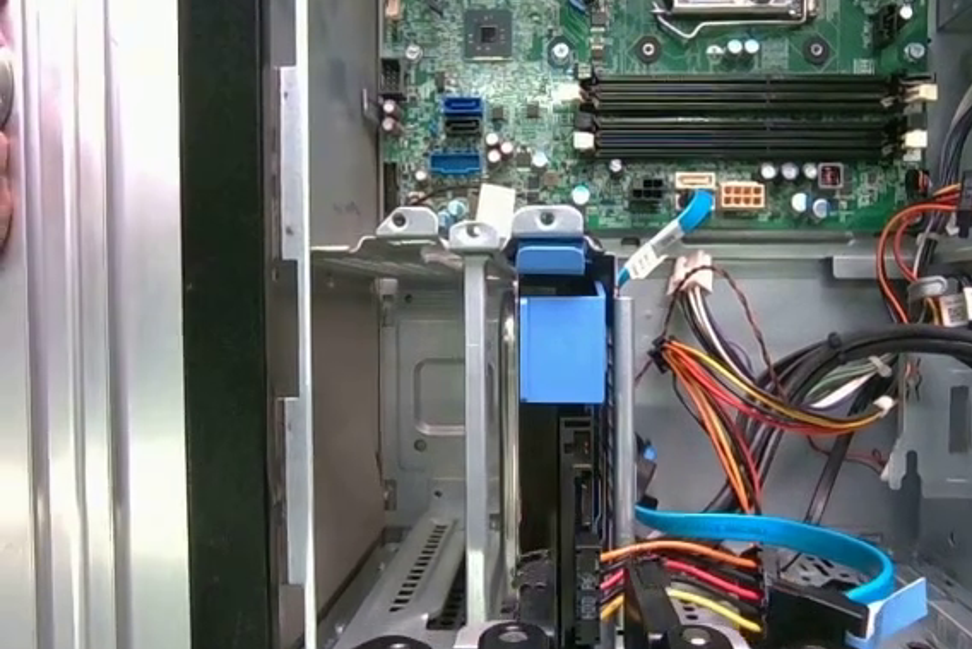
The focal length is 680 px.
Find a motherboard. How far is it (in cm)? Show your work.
Pixel: (613, 64)
Edges: (382, 71), (924, 71)
Span in pixels = 924 - 382 = 542 px
Actual span ≈ 24.5 cm
Depth = focal length · actual span / span in pixels = 680 · 24.5 / 542 = 30.7 cm
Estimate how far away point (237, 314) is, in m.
0.153
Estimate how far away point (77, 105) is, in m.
0.328
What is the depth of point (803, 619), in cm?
12.0
